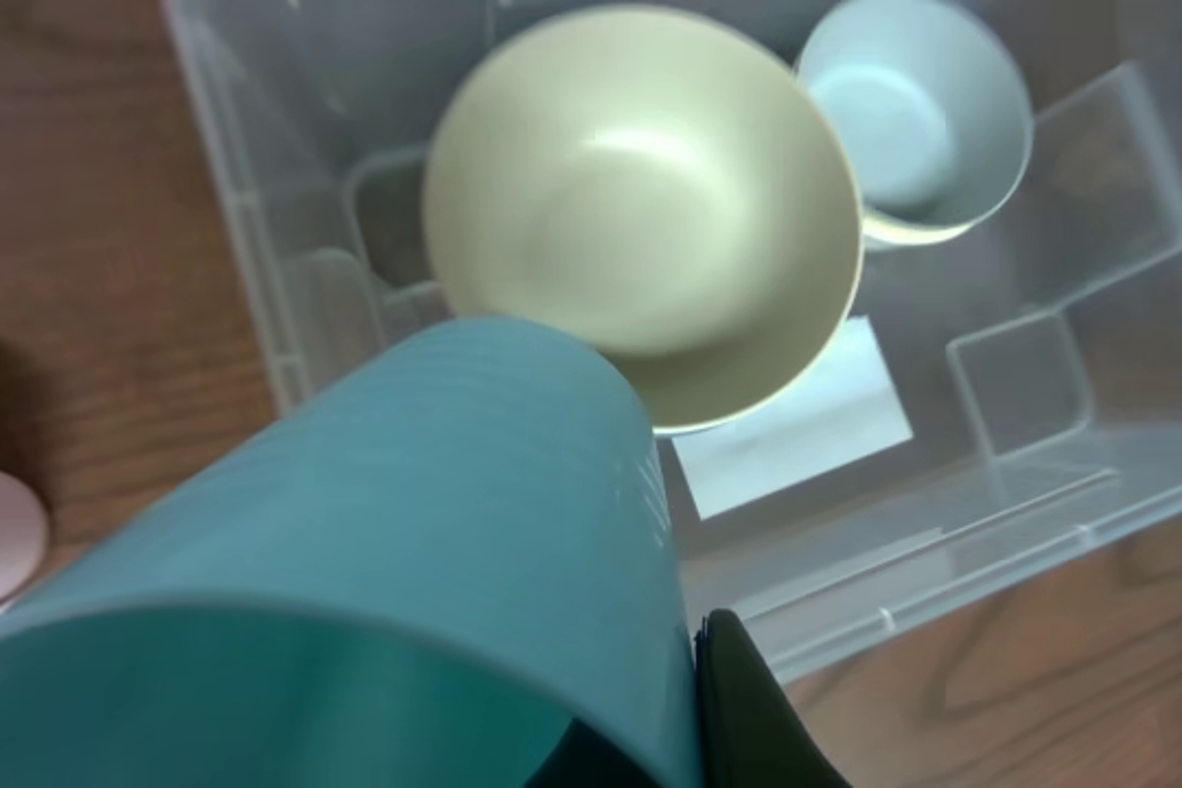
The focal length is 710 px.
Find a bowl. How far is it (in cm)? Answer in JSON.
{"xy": [644, 193], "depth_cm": 33.3}
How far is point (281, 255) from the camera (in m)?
0.212
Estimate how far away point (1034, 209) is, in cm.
41.4
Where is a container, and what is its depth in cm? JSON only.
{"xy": [1115, 346], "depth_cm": 41.2}
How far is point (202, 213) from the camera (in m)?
0.328
